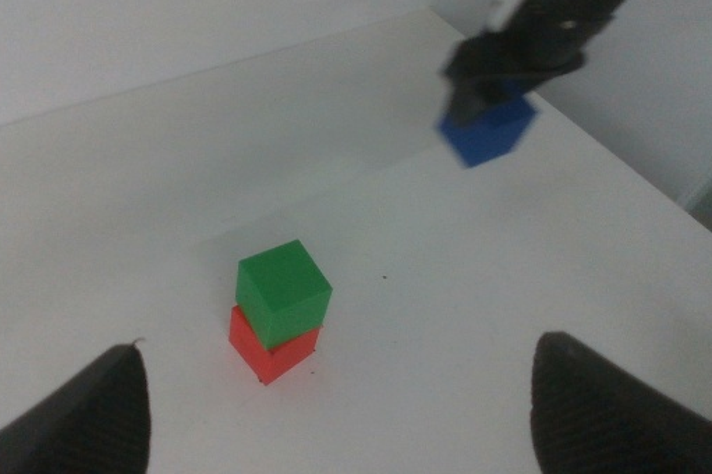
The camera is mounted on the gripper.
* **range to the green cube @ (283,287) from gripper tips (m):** 0.319
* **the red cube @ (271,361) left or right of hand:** left
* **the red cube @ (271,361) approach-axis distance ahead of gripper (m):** 0.307
